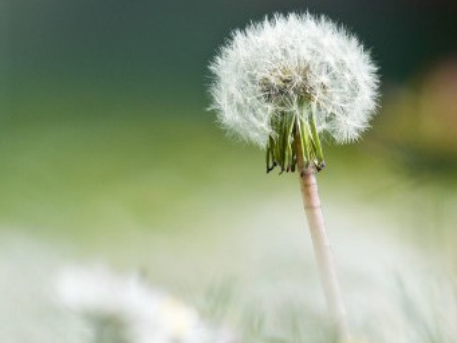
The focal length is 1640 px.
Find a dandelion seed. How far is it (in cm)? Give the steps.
Location: (294, 87)
Endpoints: (212, 85), (375, 90)
Span in the image = sqrt((375 - 212)^2 + (90 - 85)^2) = 163 px
True span ≈ 4.4 cm
Depth = focal length * true span / span in the image = 1640 * 4.4 / 163 = 44.3 cm
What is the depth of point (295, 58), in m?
0.434
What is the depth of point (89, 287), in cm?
34.9
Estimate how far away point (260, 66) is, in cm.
43.4
